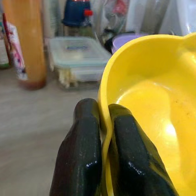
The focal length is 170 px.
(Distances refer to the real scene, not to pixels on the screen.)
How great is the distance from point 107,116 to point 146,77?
0.09 meters

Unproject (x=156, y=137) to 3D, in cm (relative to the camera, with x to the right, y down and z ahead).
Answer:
(4.7, 3.2, 13.5)

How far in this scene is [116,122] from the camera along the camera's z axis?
71 millimetres

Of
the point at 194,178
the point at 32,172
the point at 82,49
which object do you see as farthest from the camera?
the point at 82,49

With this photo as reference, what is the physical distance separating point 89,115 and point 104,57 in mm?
259

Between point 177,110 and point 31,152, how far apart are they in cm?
16.9

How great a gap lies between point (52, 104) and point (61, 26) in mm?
299

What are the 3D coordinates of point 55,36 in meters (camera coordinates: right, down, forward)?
(-0.130, -0.187, 0.492)

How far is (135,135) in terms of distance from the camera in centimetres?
6.4

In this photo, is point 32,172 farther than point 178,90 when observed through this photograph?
Yes

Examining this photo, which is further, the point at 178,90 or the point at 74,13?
the point at 74,13

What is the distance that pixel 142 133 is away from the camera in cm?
6.7

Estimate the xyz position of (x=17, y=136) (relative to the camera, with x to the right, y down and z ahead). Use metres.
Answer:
(-0.109, 0.051, 0.217)

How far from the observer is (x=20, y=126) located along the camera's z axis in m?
0.23

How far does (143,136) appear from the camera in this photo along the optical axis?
6.6 centimetres

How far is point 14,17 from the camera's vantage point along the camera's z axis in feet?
0.79

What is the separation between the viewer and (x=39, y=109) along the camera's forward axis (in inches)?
10.42

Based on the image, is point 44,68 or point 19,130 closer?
point 19,130

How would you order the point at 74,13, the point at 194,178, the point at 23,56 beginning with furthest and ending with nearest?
the point at 74,13, the point at 23,56, the point at 194,178

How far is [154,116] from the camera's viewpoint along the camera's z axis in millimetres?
142

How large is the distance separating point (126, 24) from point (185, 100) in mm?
399

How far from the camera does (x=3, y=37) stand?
33.0cm

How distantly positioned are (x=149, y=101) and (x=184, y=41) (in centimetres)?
5.7
